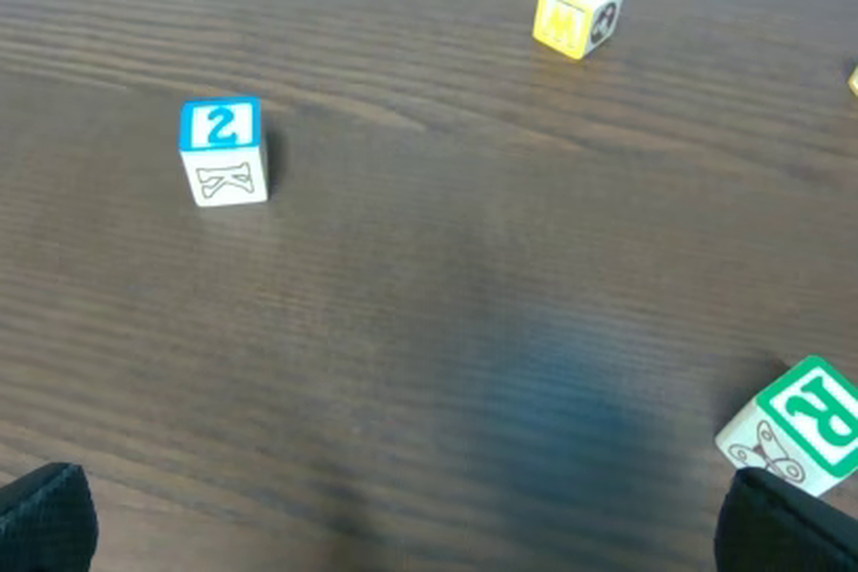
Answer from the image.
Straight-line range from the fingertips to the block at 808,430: 15.0 centimetres.
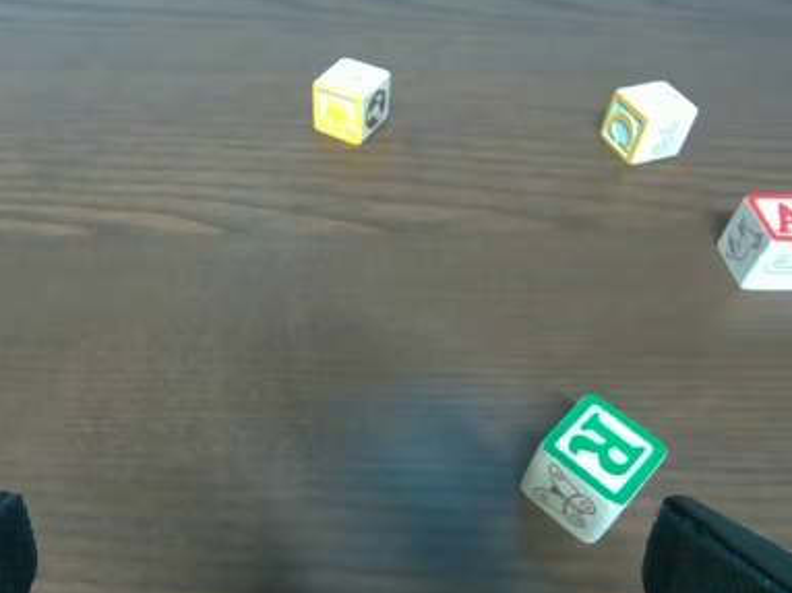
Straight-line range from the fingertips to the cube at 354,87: 28.3 centimetres.
